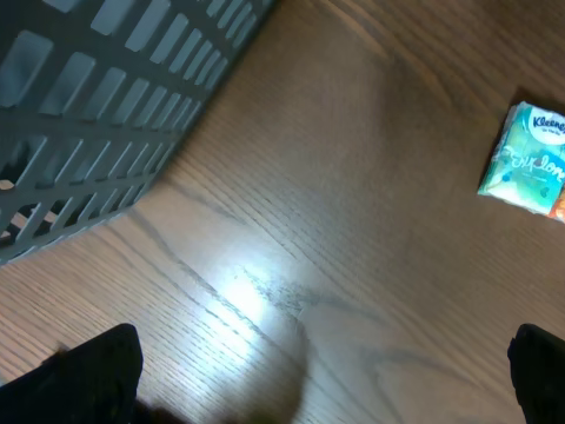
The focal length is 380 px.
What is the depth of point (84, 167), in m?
0.19
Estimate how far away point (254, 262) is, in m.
0.34
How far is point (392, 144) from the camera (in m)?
0.32
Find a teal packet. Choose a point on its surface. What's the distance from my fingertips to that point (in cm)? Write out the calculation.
Where the fingertips would meet: at (318, 348), depth ≈ 9.5 cm
Teal packet: at (543, 136), depth ≈ 28.1 cm
Ahead = object depth - fingertip depth = 28.1 - 9.5 = 18.6 cm
Right of the fingertips ≈ 16.5 cm
Down from the fingertips ≈ -9.1 cm
Straight-line distance = sqrt(ahead^2 + right^2 + down^2) = sqrt(18.6^2 + 16.5^2 + (-9.1)^2) = 26.5 cm
